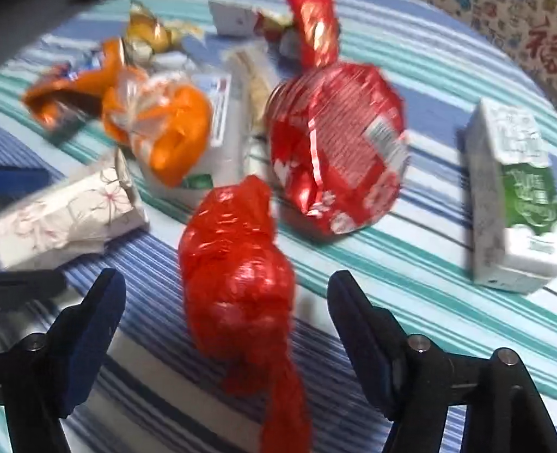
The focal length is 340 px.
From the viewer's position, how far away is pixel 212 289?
110 mm

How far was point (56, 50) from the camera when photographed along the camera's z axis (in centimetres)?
29.0

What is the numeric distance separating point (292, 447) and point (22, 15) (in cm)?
268.9

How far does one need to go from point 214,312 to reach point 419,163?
0.510 ft

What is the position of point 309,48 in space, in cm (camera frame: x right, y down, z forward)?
(2.2, -10.8, 18.6)

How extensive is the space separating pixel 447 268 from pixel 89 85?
0.241 meters

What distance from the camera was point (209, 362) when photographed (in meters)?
0.141

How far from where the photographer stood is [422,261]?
16.5cm

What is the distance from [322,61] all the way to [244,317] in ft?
0.508

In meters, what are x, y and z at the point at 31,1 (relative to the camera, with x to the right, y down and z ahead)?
(-1.770, -1.637, 1.543)

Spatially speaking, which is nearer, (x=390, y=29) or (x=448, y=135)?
(x=448, y=135)

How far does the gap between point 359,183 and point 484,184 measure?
88 millimetres

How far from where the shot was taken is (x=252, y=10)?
0.230 metres

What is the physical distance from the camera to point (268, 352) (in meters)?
0.112

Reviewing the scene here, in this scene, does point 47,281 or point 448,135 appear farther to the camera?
point 448,135

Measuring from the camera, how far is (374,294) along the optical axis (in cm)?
15.7

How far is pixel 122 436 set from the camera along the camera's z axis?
0.390 feet

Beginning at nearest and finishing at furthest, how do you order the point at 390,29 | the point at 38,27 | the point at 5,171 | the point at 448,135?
the point at 5,171, the point at 448,135, the point at 390,29, the point at 38,27

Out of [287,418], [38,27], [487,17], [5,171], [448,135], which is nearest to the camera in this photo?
[287,418]

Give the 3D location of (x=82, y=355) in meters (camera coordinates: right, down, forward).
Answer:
(-0.045, 0.033, 0.067)

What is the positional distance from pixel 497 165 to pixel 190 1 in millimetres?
364

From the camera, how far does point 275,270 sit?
4.75 inches

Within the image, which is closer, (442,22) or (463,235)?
(463,235)
